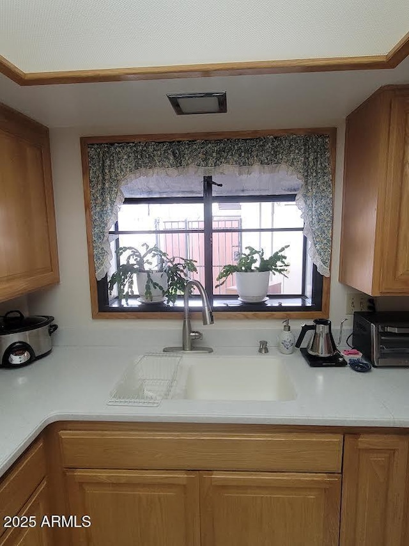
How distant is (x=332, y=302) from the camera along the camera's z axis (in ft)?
5.72

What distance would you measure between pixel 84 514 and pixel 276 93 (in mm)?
1832

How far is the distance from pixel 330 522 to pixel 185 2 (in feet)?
5.99

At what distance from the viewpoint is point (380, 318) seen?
155 cm

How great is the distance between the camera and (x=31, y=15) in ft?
3.02

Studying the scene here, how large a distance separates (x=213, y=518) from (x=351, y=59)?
1.72 metres

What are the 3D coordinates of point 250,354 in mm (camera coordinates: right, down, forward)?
(251, 442, 1694)

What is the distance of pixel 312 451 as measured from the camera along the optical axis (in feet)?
3.77

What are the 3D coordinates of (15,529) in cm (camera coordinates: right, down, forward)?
(-61, 82, 100)

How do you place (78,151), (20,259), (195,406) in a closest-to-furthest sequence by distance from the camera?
(195,406), (20,259), (78,151)

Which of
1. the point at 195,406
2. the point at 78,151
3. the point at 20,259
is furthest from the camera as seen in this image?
the point at 78,151

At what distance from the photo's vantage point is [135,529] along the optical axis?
1229 mm

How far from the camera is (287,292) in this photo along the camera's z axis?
6.49 ft

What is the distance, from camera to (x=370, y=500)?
3.81ft

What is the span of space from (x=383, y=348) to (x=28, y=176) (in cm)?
188

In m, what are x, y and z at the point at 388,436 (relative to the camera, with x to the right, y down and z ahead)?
(0.67, 0.59, 1.13)

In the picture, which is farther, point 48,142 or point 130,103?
point 48,142

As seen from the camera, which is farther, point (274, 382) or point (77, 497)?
point (274, 382)

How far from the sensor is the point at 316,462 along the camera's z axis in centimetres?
116

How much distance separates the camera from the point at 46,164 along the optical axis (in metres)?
1.67

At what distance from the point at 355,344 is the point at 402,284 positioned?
48 cm

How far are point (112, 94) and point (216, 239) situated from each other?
0.94 meters
